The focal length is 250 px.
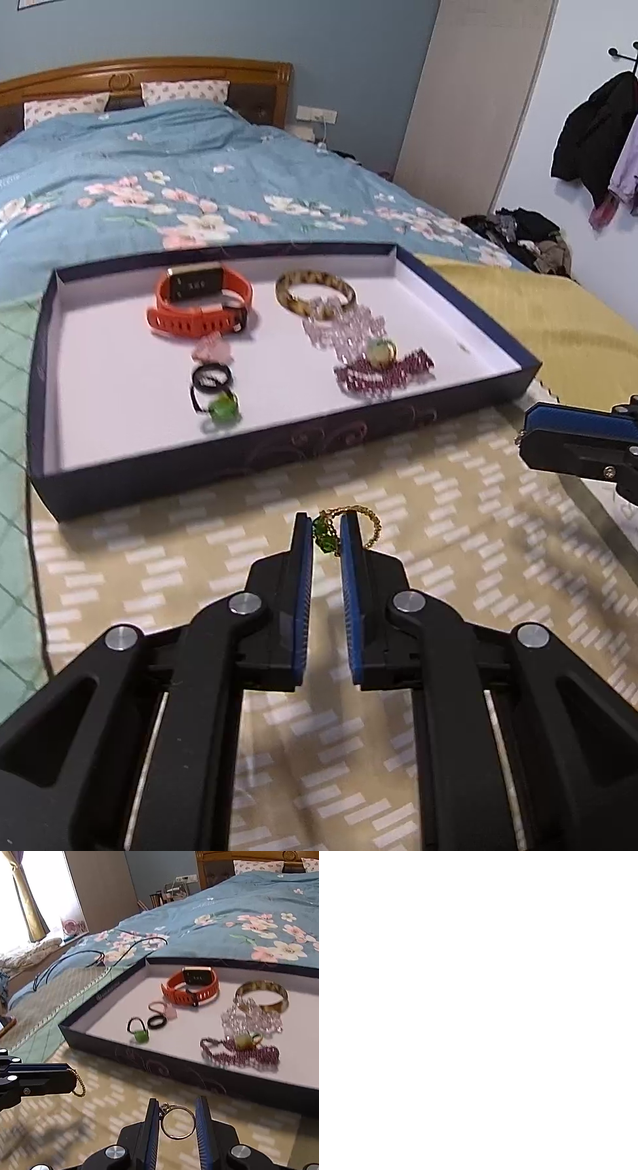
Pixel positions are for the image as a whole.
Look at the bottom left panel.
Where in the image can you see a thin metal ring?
[177, 1122]

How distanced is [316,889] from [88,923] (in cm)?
211.9

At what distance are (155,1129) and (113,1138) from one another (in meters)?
0.10

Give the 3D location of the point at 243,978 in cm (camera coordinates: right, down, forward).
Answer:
(10.9, -4.3, 30.9)

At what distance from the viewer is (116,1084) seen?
0.22m

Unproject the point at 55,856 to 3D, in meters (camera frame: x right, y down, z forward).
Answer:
(-1.096, -1.648, 2.053)

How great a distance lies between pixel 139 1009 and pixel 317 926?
777mm

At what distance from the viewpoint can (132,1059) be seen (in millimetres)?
219

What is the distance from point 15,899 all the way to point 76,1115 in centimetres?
268.3

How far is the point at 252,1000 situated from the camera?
0.809ft

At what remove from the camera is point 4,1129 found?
0.635ft

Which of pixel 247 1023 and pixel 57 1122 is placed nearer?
pixel 57 1122

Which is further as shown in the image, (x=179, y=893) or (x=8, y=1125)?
(x=179, y=893)

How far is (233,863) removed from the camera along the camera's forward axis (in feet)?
6.17

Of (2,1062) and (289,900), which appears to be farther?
(289,900)

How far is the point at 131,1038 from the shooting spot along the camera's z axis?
26.9cm

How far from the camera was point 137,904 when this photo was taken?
2.90 meters

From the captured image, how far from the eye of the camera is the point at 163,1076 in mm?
208
